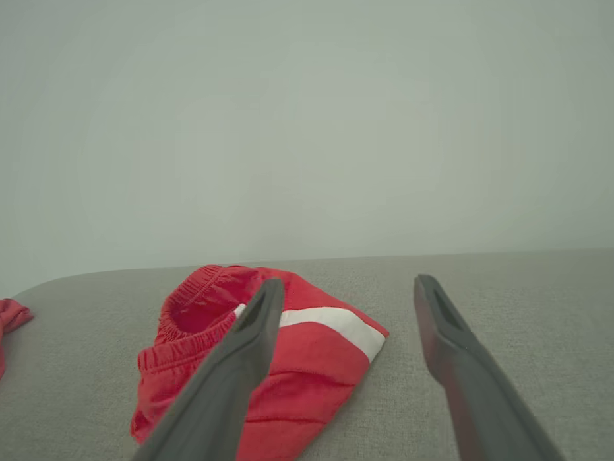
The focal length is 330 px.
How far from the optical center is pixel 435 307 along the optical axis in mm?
86

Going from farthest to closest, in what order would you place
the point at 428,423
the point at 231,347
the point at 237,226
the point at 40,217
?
the point at 40,217, the point at 237,226, the point at 428,423, the point at 231,347

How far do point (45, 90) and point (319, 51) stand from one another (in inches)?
22.11

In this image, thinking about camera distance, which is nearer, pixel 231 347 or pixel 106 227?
pixel 231 347

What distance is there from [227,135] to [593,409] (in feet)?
2.074

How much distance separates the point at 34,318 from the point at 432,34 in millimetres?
683

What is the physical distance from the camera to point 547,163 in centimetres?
48.3

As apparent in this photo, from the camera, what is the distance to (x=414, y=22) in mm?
482

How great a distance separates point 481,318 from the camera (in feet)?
0.886

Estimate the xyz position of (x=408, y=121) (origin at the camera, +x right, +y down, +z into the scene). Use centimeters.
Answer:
(16.6, -17.9, 52.9)

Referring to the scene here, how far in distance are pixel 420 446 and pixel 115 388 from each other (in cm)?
25.4

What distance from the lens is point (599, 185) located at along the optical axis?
0.469 metres

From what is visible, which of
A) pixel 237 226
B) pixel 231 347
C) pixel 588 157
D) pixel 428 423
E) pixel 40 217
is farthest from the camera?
pixel 40 217

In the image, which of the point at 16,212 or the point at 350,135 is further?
the point at 16,212

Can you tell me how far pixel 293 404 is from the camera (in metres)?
0.191

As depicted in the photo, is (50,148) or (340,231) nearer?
(340,231)

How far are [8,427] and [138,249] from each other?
56.6 cm

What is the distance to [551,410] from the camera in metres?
0.179

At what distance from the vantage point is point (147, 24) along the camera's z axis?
599 millimetres

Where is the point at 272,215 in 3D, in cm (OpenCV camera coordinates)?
(-6.7, -2.9, 66.6)

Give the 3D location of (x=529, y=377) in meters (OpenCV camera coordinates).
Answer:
(0.157, 0.104, 0.204)

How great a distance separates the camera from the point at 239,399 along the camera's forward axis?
0.072 meters

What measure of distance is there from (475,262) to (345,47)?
383 mm
